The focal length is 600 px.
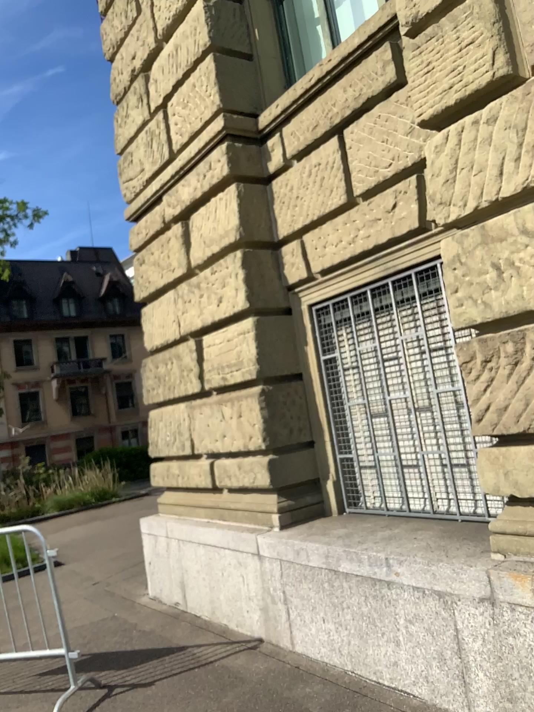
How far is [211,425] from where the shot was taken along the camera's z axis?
4680mm

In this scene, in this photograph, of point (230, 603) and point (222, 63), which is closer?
point (230, 603)

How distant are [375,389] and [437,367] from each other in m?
0.56

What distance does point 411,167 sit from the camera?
11.0 ft

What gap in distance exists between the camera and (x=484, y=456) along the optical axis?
2703 mm

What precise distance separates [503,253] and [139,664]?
3.46 m

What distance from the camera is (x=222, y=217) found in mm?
4531

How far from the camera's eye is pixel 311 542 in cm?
363

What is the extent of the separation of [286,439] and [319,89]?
2.40 metres

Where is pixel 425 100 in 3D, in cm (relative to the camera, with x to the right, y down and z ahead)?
(77, -120, 290)

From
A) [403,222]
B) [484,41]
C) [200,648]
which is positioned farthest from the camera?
[200,648]

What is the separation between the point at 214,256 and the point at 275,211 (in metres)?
0.60

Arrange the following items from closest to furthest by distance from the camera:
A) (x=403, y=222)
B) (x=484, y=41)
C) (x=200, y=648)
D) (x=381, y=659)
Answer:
(x=484, y=41), (x=381, y=659), (x=403, y=222), (x=200, y=648)

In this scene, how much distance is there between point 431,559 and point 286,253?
7.71 feet

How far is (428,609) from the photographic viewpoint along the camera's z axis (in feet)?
9.34

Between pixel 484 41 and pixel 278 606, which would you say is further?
pixel 278 606

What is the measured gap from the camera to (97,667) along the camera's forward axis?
4.04 meters

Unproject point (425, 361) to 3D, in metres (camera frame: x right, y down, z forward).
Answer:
(0.98, 0.08, 3.68)

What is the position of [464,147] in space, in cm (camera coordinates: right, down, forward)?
(91, -92, 275)

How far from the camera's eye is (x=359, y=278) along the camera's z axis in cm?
384

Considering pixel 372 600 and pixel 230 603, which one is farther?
pixel 230 603

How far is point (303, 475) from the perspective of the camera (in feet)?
14.2

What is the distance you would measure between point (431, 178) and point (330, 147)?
1.19 meters
